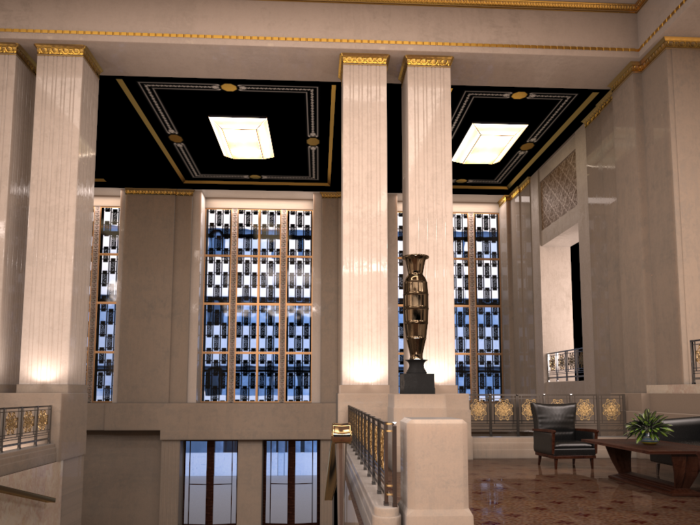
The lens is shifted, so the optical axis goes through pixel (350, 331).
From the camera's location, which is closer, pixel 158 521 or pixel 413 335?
pixel 413 335

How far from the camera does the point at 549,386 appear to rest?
13.9 m

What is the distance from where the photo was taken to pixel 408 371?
7.87 metres

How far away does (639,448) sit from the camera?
19.4 feet

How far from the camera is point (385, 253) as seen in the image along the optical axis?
9.34 meters

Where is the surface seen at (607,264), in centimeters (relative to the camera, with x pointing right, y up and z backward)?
(467, 121, -1093)

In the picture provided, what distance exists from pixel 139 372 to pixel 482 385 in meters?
9.18

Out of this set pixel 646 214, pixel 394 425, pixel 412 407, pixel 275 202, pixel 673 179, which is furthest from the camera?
pixel 275 202

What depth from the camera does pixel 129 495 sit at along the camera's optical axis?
15525 millimetres

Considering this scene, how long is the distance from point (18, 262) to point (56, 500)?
12.4 ft

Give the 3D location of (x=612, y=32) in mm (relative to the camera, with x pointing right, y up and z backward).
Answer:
(4234, 4831, -9726)

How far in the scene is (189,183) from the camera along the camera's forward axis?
15.9 metres

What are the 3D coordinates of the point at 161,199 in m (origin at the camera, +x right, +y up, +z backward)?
(-5.01, 3.50, -16.01)

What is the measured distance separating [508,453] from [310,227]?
979 centimetres

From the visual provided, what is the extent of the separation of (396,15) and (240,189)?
24.9 feet

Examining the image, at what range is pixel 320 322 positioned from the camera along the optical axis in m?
16.0

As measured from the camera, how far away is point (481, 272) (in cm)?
1696

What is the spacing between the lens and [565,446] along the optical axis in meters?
7.75

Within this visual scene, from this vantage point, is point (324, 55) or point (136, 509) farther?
point (136, 509)

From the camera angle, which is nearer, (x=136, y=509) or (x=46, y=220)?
(x=46, y=220)

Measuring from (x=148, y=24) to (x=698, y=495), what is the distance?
9.72 m

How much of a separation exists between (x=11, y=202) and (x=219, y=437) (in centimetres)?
776

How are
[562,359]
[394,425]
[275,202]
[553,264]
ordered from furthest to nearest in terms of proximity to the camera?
[275,202]
[553,264]
[562,359]
[394,425]
